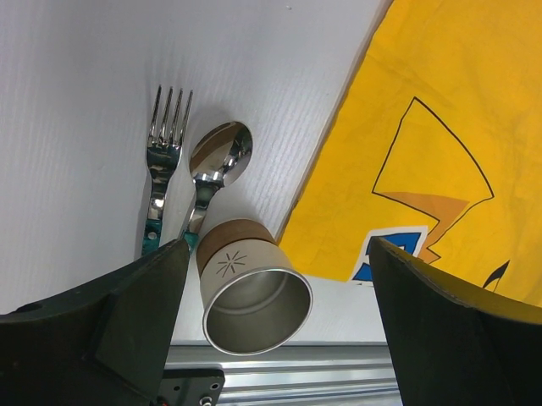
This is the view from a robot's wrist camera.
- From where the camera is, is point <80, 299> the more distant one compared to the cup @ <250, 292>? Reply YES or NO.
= NO
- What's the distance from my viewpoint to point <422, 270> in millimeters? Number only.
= 102
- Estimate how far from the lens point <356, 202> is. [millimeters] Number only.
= 310
